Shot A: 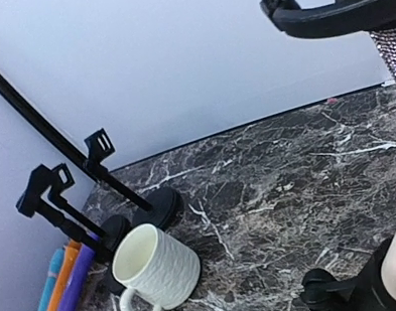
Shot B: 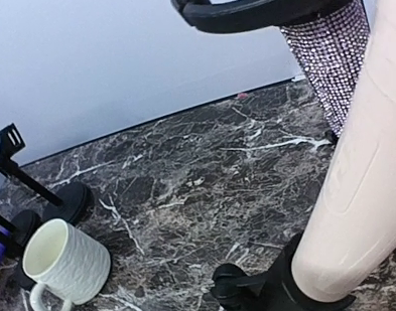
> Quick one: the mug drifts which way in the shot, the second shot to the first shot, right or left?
Right
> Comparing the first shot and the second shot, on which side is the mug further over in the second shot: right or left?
Left
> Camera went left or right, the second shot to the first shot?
Left
